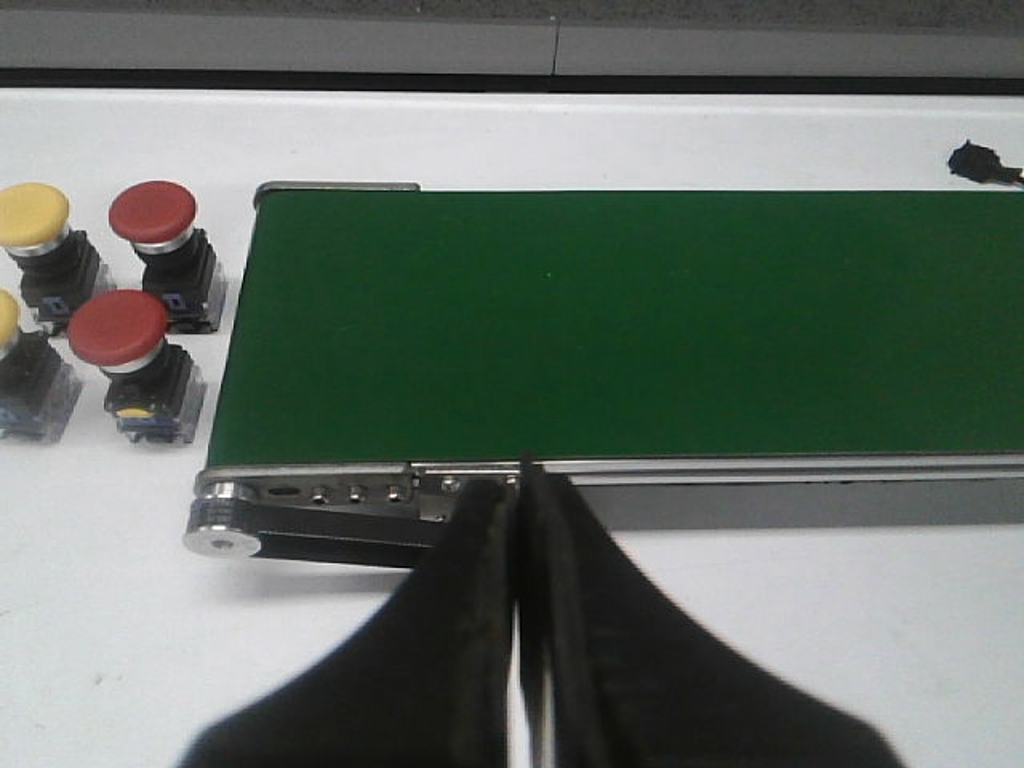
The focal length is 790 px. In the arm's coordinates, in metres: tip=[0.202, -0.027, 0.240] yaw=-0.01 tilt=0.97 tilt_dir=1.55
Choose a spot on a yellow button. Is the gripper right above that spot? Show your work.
Yellow button: at (34, 208)
Where the gripper would land: below the picture
Offset right in the picture ≈ -0.215 m
Offset up in the picture ≈ 0.223 m
Picture right, in the arm's axes = (cos(yaw), sin(yaw)) = (cos(-0.01), sin(-0.01)) = (1.000, -0.010)
Picture up, in the arm's axes = (-sin(yaw), cos(yaw)) = (0.010, 1.000)
Move = offset right · picture right + offset up · picture up = -0.215 · (1.000, -0.010) + 0.223 · (0.010, 1.000) = (-0.213, 0.225) m
Target = tip + move = (0.202, -0.027) + (-0.213, 0.225) = (-0.011, 0.198) m
Length of the move = √((-0.213)² + 0.225²) = 0.310 m
Lined up (within 0.02 m)? 0.310 ≥ 0.02, so no
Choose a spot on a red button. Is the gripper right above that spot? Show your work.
Red button: at (151, 212)
Where the gripper would land: below the picture
Offset right in the picture ≈ -0.162 m
Offset up in the picture ≈ 0.223 m
Picture right, in the arm's axes = (cos(yaw), sin(yaw)) = (cos(-0.01), sin(-0.01)) = (1.000, -0.010)
Picture up, in the arm's axes = (-sin(yaw), cos(yaw)) = (0.010, 1.000)
Move = offset right · picture right + offset up · picture up = -0.162 · (1.000, -0.010) + 0.223 · (0.010, 1.000) = (-0.160, 0.225) m
Target = tip + move = (0.202, -0.027) + (-0.160, 0.225) = (0.042, 0.198) m
Length of the move = √((-0.160)² + 0.225²) = 0.276 m
Lined up (within 0.02 m)? 0.276 ≥ 0.02, so no
